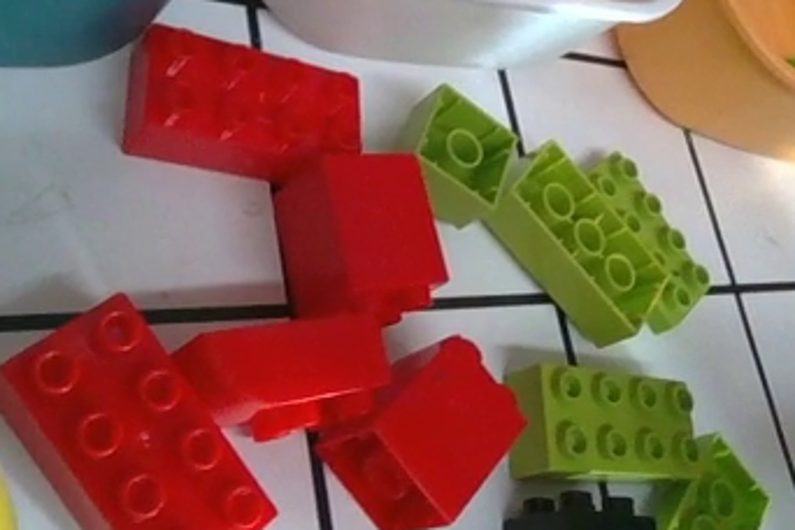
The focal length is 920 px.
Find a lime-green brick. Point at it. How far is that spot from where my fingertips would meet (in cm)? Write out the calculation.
Where the fingertips would meet: at (465, 505), depth ≈ 9.4 cm
Lime-green brick: at (598, 421), depth ≈ 27.8 cm
Forward = object depth - fingertip depth = 27.8 - 9.4 = 18.4 cm
Right of the fingertips ≈ 4.3 cm
Down from the fingertips ≈ 4.2 cm
Distance = sqrt(forward^2 + right^2 + down^2) = sqrt(18.4^2 + 4.3^2 + 4.2^2) = 19.4 cm
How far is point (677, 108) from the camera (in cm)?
37.9
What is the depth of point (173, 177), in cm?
25.0
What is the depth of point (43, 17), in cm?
20.4
